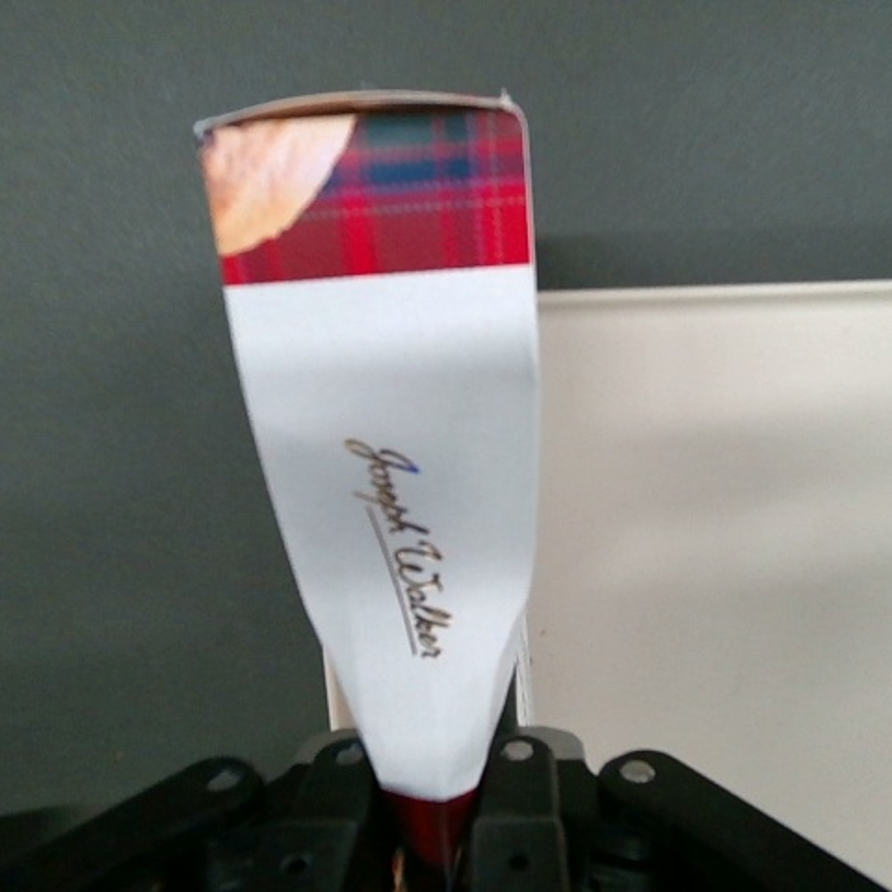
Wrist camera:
Question: Could a parallel gripper set to 2cm close around the red cookie box at pixel [383, 446]?
Answer: no

Question: Longest side of the red cookie box at pixel [383, 446] — how long? Use centimetres. Round it.
Answer: 10cm

